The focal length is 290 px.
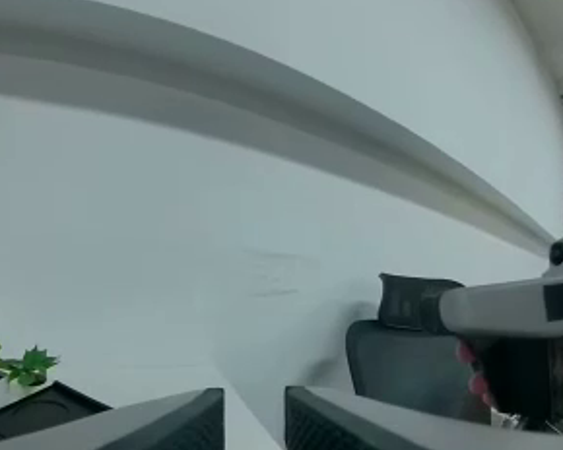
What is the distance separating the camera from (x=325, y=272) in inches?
34.47

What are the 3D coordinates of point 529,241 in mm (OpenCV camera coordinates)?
(2157, 107, 2160)

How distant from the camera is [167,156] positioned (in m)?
0.620

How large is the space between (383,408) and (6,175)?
0.695 metres

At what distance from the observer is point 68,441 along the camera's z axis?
0.052m

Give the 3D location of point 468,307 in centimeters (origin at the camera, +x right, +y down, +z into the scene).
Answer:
(10.0, 4.2, 13.9)

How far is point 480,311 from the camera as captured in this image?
135mm

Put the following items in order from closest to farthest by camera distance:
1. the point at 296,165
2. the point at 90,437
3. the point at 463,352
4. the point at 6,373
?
the point at 90,437 < the point at 463,352 < the point at 6,373 < the point at 296,165

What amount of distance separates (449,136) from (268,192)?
2.302ft

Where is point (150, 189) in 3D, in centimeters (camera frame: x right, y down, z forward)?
(-28.5, -8.2, 60.2)

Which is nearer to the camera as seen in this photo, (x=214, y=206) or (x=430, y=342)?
(x=214, y=206)

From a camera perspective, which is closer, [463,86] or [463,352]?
[463,352]

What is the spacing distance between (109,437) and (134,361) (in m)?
0.654

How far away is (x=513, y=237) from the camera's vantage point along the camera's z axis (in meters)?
1.879

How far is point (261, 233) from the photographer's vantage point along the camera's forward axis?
754 mm

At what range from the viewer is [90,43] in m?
0.505

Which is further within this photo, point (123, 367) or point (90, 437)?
point (123, 367)

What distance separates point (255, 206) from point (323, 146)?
28.9cm

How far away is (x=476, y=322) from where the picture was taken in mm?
135

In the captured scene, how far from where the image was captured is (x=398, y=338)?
756 millimetres

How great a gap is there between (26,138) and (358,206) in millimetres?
903

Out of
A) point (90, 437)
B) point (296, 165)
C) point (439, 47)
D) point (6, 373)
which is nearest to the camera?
point (90, 437)

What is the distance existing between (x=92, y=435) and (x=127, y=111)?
65.6 centimetres
